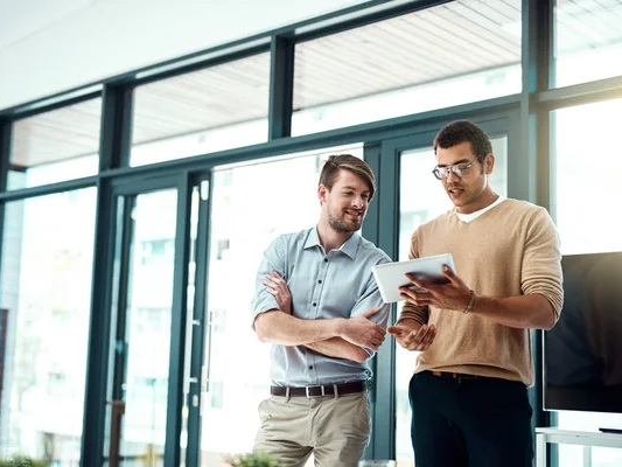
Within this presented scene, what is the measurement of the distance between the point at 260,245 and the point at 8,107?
7.07 feet

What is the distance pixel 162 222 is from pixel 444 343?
2810 millimetres

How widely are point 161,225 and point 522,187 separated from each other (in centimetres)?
226

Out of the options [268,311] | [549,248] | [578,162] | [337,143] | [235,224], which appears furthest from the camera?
[235,224]

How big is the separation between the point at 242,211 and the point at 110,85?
3.91 ft

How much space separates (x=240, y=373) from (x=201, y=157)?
1147mm

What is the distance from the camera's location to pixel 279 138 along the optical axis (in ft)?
13.8

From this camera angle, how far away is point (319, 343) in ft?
8.58

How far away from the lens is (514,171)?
10.8 ft

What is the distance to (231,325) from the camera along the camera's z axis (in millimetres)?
4605

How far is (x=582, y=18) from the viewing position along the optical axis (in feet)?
10.8

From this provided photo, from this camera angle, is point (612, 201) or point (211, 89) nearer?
point (612, 201)

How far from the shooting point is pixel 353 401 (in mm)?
2661

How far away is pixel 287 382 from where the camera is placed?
2727 millimetres

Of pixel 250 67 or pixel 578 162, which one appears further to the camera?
pixel 250 67

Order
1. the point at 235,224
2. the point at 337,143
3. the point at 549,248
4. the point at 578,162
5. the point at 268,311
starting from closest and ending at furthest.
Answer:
1. the point at 549,248
2. the point at 268,311
3. the point at 578,162
4. the point at 337,143
5. the point at 235,224

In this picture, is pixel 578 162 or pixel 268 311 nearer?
pixel 268 311

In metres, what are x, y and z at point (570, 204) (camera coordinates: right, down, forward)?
(0.94, -0.10, 3.20)

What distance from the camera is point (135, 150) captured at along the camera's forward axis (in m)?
5.07

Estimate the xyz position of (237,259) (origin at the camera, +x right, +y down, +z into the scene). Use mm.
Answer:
(-387, 138, 4656)

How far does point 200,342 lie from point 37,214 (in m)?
1.73

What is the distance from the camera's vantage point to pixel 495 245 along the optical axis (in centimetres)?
228

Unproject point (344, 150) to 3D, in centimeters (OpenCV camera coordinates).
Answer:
(15, -38, 398)
